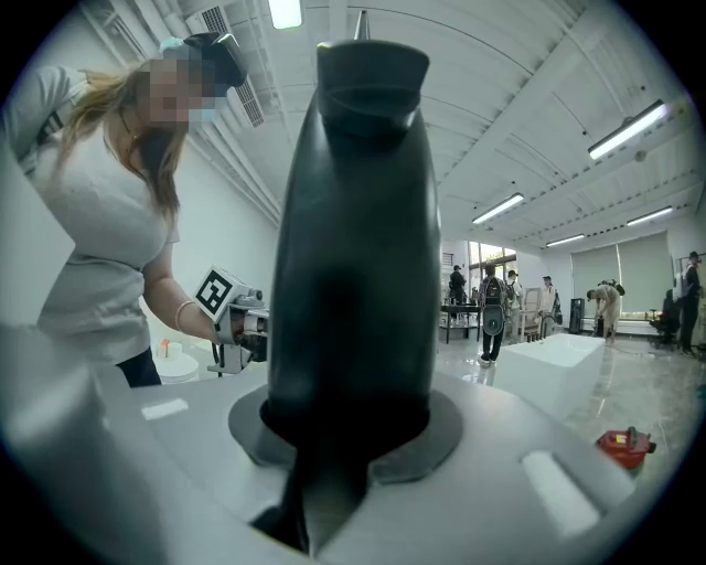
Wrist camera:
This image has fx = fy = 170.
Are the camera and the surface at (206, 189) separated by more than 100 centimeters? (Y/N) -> Y
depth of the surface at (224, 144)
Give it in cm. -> The camera is 130.0 centimeters from the surface at (224, 144).
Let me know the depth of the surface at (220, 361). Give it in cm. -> About 19.9 centimeters from the camera.
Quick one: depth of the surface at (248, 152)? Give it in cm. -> The camera is 164.8 centimeters from the surface at (248, 152).
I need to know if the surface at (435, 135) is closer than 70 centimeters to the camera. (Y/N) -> N
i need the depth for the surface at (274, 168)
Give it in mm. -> 1984 millimeters.
